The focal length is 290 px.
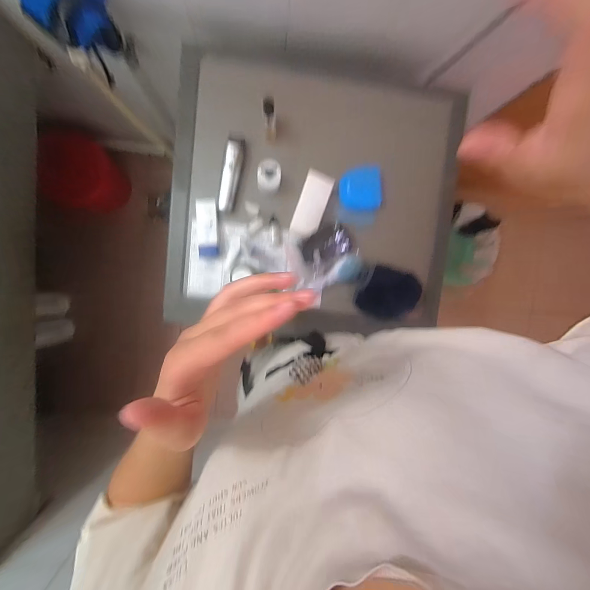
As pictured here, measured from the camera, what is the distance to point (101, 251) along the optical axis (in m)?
1.377

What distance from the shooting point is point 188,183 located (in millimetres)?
574

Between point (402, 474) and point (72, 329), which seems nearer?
point (402, 474)

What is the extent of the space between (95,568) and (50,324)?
1.312 m

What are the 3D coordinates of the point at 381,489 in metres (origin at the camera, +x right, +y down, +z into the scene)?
(0.062, 0.139, 0.205)

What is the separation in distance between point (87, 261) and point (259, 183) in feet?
3.904

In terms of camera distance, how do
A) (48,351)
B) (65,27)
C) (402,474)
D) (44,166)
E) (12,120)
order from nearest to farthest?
1. (402,474)
2. (65,27)
3. (12,120)
4. (44,166)
5. (48,351)

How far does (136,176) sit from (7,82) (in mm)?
731

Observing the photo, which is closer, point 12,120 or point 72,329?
point 12,120

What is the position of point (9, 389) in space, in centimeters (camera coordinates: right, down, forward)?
(-69.6, 23.0, 69.8)

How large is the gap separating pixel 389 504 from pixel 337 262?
433 millimetres

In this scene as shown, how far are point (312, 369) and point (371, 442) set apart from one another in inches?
5.65

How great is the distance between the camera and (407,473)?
208 millimetres

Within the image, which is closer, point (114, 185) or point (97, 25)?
point (97, 25)

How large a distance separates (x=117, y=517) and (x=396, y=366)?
326 mm

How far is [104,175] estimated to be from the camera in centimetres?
125.3

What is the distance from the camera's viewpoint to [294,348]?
0.520 m

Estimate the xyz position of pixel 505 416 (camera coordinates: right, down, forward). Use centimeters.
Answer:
(16.6, 9.6, 22.6)

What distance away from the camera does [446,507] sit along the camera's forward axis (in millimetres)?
184

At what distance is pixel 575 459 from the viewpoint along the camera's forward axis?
0.187 metres

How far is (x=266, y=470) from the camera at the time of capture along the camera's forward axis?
0.235m

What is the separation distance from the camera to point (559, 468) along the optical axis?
0.185 meters

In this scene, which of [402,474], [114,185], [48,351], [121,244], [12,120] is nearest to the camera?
[402,474]
